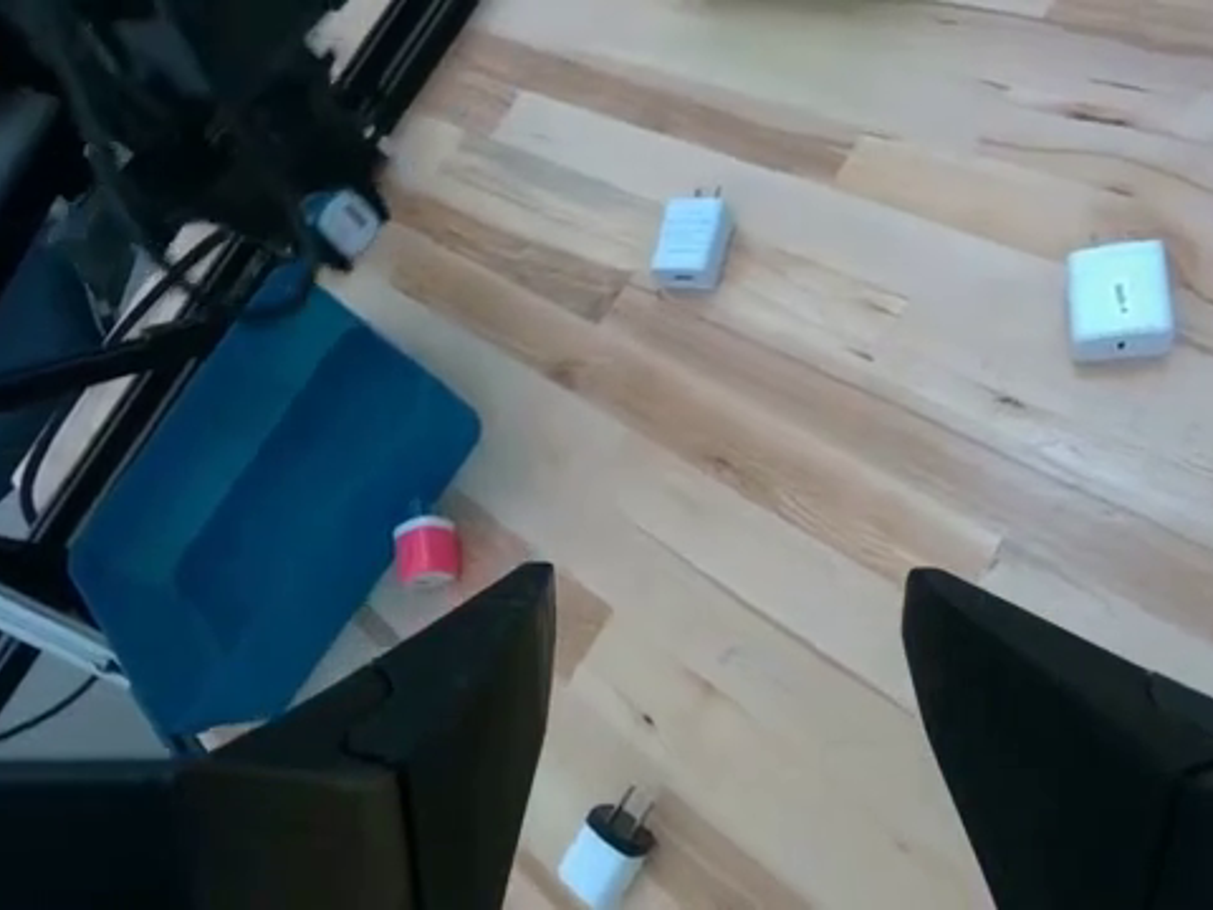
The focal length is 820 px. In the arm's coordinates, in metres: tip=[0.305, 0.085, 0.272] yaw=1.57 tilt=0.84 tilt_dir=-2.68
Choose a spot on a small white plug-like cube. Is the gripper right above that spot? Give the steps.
Small white plug-like cube: pixel (1123, 317)
Spot straight below the gripper: (976, 724)
Offset right in the image ≈ 0.084 m
Offset up in the image ≈ 0.164 m
Image right, in the arm's axes = (cos(yaw), sin(yaw)) = (cos(1.57), sin(1.57)) = (0.001, 1.000)
Image up, in the arm's axes = (-sin(yaw), cos(yaw)) = (-1.000, 0.001)
Move = offset right × image right + offset up × image up = 0.084 × (0.001, 1.000) + 0.164 × (-1.000, 0.001) = (-0.164, 0.084) m
New position = tip + move = (0.305, 0.085) + (-0.164, 0.084) = (0.141, 0.169) m
Length of the move = √((-0.164)² + 0.084²) = 0.184 m
Lined up (within 0.02 m)? 0.184 ≥ 0.02, so no
